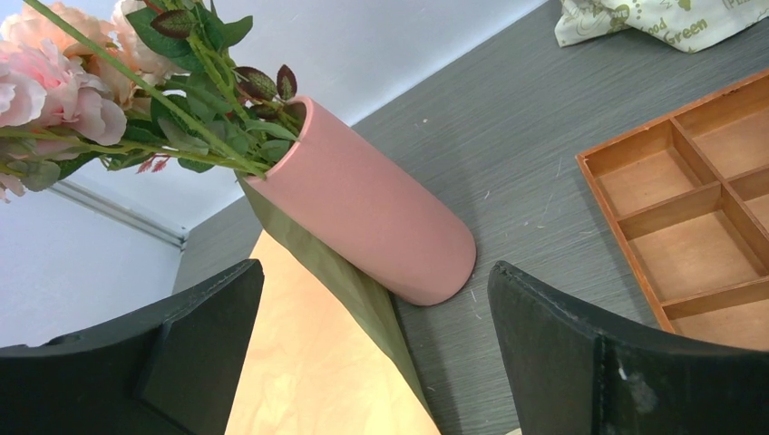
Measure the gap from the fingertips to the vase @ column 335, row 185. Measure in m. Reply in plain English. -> About 0.183 meters.
